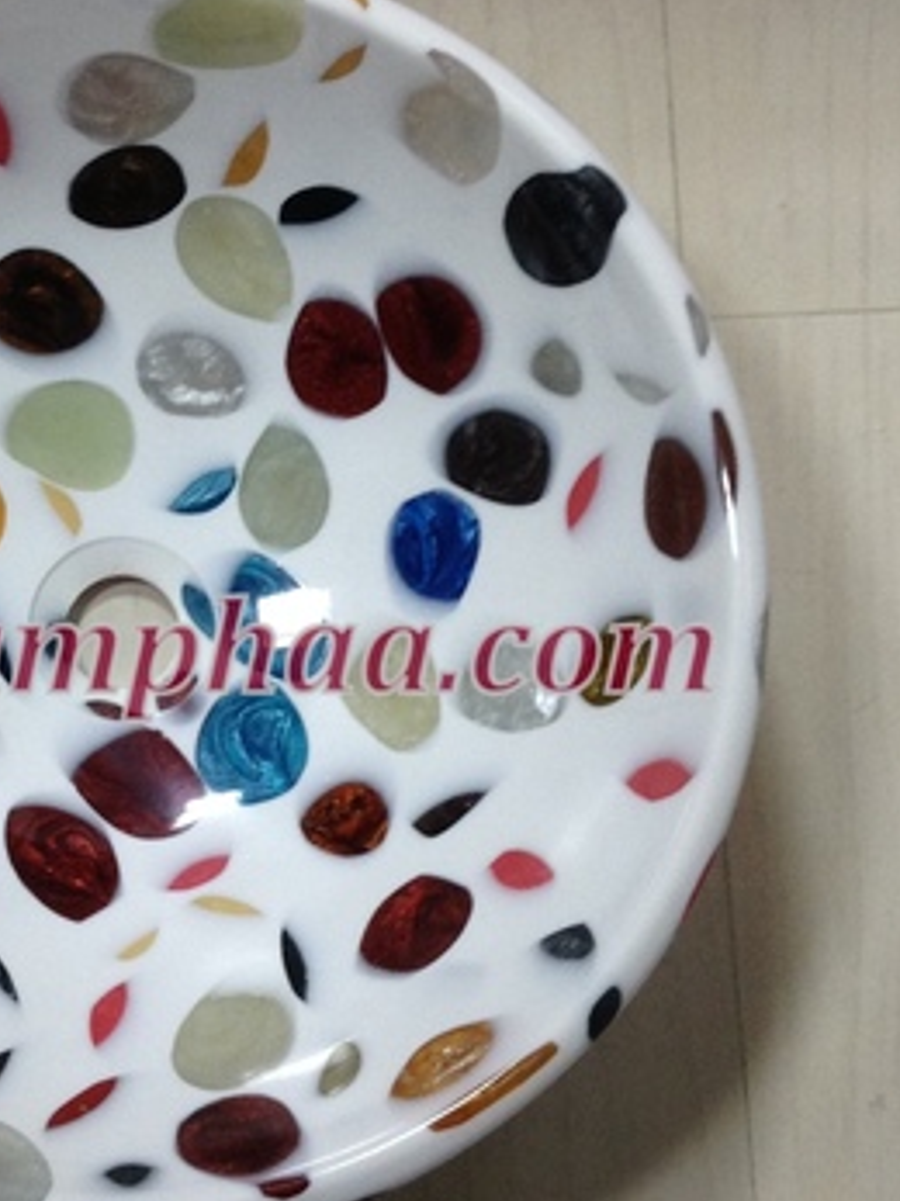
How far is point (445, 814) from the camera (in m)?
0.73
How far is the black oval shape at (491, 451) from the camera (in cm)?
74.3
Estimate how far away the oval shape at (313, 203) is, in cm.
74.1
